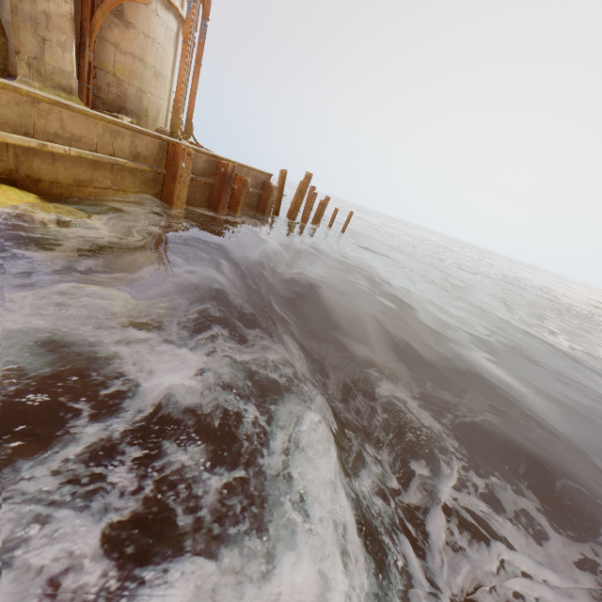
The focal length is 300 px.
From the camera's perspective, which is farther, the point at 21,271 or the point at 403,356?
the point at 403,356

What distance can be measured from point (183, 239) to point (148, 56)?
4.88 meters

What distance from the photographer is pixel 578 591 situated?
8.68 ft

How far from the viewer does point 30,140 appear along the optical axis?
15.1ft

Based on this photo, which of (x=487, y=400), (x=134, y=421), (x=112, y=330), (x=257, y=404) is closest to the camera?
(x=134, y=421)

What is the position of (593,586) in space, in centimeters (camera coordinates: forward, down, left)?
(273, 259, -265)

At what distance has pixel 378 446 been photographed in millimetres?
3500

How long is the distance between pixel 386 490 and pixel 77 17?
416 inches

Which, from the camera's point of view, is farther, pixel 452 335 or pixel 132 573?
pixel 452 335

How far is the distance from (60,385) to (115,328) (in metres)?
0.77

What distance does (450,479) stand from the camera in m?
3.38

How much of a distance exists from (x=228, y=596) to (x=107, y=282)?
4.85 m

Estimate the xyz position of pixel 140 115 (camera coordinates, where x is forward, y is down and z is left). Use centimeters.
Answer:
(851, -525, 453)

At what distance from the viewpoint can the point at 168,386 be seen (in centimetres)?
289

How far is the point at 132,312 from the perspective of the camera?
3.37 metres

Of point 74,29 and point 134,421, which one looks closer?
point 134,421

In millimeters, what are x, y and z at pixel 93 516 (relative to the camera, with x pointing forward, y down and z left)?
(1914, 1373, 1319)

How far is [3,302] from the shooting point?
147 inches

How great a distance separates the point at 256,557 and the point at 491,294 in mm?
20239

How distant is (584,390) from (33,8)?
14.5 metres

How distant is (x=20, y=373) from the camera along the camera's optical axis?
7.41 ft

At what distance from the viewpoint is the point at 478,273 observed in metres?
29.1

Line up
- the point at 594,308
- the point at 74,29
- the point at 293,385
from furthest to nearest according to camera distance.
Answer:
the point at 594,308, the point at 74,29, the point at 293,385
